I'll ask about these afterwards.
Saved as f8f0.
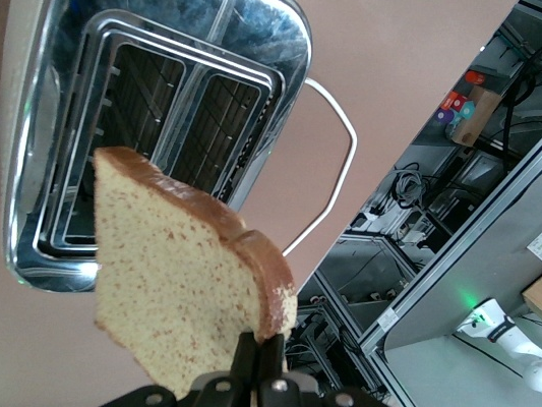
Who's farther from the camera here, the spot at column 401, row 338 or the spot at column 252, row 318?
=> The spot at column 401, row 338
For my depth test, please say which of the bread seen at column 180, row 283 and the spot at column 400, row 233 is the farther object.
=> The spot at column 400, row 233
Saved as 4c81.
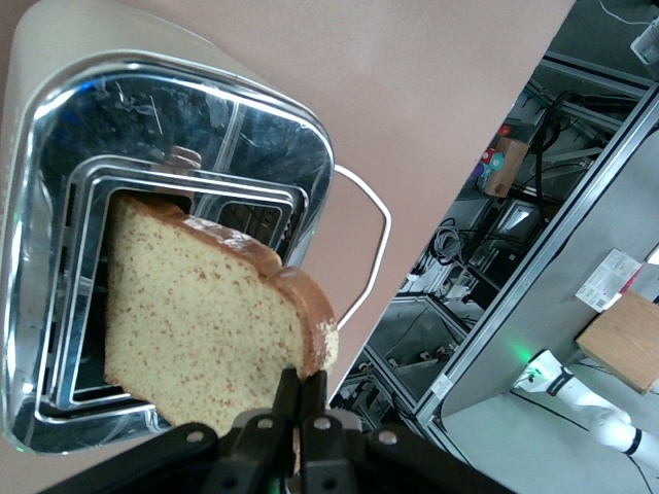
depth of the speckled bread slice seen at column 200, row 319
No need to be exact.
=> 17 cm
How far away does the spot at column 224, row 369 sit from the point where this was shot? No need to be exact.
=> 17 cm
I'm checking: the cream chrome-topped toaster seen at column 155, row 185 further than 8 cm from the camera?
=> Yes
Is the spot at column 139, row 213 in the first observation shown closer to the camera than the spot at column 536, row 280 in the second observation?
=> Yes
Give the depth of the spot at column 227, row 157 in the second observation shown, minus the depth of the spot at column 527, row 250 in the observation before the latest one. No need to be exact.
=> -123 cm
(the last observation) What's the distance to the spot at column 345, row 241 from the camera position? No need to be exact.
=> 56 cm
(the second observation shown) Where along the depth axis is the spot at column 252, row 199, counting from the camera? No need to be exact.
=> 21 cm
